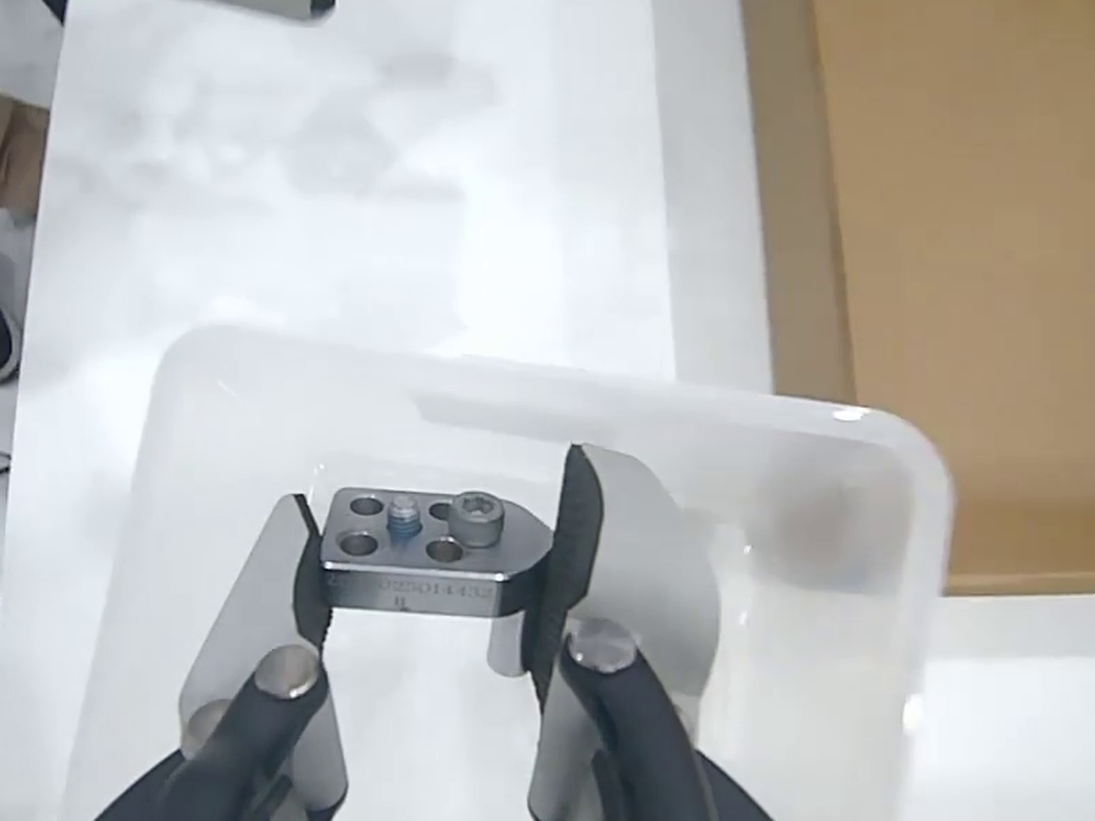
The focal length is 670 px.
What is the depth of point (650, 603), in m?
0.093
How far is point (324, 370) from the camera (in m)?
0.181
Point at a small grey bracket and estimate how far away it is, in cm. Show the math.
Location: (430, 565)
Opposite edges: (321, 544), (544, 559)
Apparent size = √((544 − 321)² + (559 − 544)²) = 224 px
Physical size ≈ 3.8 cm
Distance from the camera = focal length × physical size / apparent size = 670 × 3.8 / 224 = 11.4 cm
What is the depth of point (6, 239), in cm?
92.7
